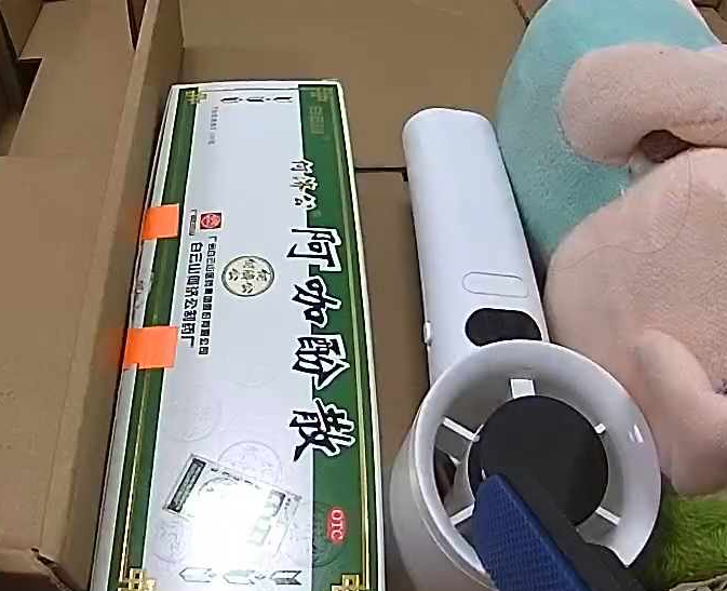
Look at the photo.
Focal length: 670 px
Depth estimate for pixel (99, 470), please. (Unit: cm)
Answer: 12.0
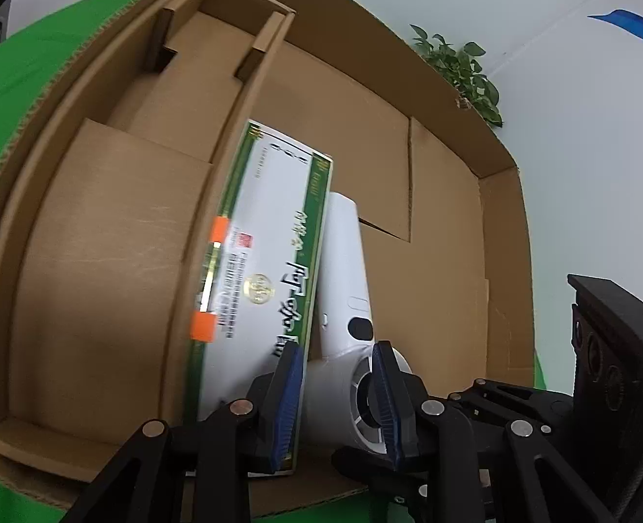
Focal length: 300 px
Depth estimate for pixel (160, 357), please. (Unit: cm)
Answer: 9.4
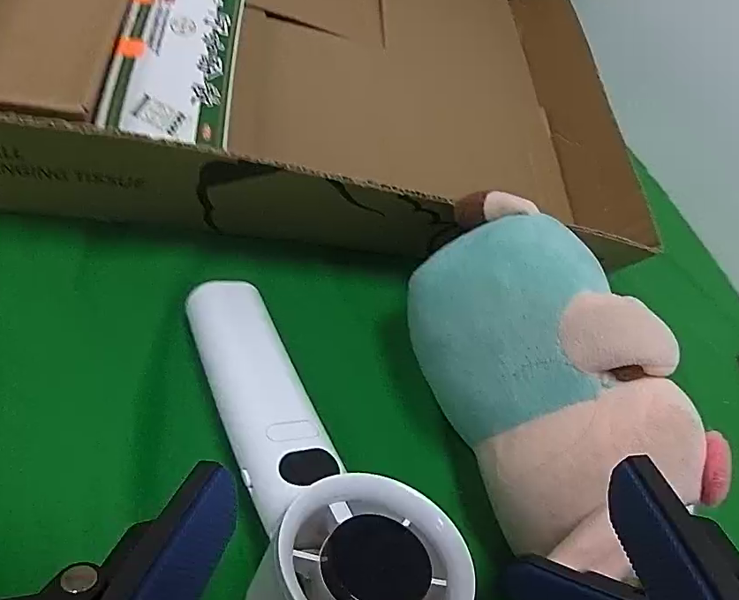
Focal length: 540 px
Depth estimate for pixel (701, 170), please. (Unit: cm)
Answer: 75.3
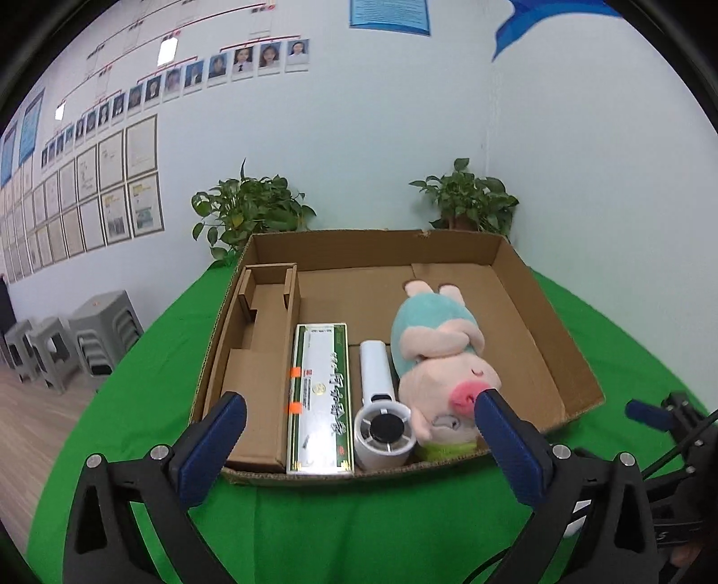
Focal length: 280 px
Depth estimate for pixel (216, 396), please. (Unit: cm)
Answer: 24.7
